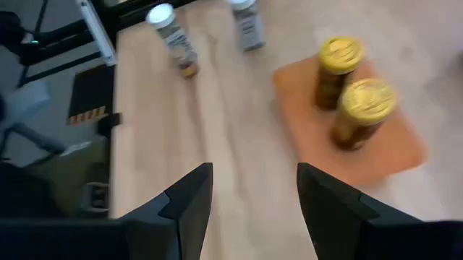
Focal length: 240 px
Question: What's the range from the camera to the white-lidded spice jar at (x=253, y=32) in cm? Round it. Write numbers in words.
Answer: forty-one centimetres

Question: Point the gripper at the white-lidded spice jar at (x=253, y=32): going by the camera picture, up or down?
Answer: up

